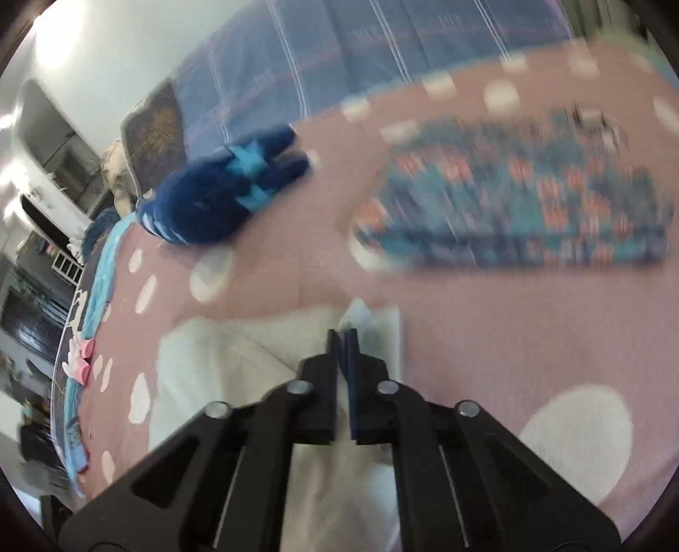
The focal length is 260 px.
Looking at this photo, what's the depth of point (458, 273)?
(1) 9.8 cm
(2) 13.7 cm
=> 2
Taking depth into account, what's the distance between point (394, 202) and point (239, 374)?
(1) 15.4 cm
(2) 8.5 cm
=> 1
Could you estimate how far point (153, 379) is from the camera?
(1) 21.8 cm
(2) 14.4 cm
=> 1
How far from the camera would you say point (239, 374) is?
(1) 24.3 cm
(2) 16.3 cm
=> 2
